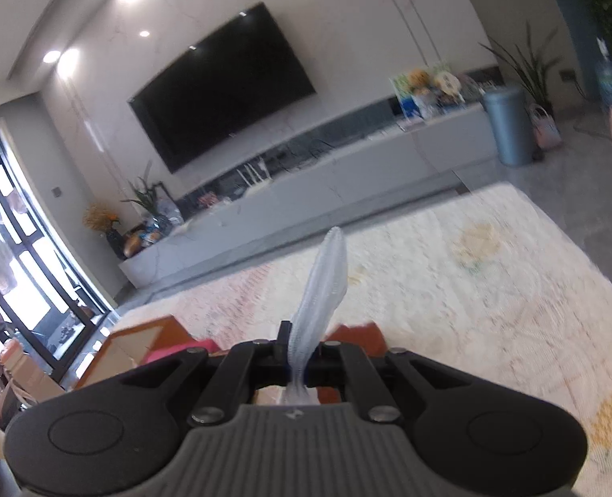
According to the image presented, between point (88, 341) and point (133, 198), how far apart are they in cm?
141.4

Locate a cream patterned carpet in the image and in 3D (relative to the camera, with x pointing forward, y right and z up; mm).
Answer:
(462,283), at (341, 198, -43)

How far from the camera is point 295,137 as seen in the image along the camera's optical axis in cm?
181.2

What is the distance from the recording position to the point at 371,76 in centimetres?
152.8

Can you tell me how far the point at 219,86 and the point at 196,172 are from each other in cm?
68.7

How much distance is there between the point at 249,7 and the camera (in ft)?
4.25

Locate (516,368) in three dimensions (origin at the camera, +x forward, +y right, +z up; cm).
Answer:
(21.5, 20.1, -11.1)

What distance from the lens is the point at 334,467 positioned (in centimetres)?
4.3

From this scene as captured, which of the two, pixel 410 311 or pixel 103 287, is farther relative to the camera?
pixel 103 287

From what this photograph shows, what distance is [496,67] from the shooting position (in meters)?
1.30

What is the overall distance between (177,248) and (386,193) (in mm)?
1539

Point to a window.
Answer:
[18, 251]

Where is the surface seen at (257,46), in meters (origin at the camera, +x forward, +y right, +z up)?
(1.427, -0.269, 1.169)

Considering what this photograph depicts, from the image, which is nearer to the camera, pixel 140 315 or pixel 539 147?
pixel 140 315

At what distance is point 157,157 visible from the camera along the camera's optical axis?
6.623 feet

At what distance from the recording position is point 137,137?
194.6 centimetres

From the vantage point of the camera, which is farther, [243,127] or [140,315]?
[243,127]

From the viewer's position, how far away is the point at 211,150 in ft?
6.34

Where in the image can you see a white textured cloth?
(324, 279)

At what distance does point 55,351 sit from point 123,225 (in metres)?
1.54
